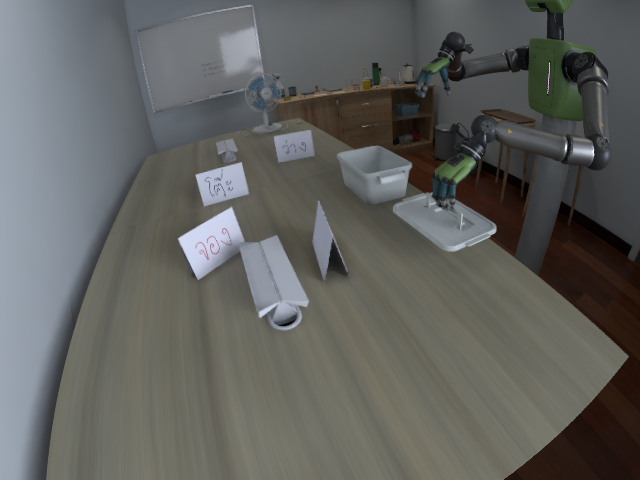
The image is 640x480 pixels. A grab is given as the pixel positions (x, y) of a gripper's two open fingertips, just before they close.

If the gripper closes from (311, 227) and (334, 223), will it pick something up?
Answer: Yes

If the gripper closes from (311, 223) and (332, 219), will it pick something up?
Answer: Yes

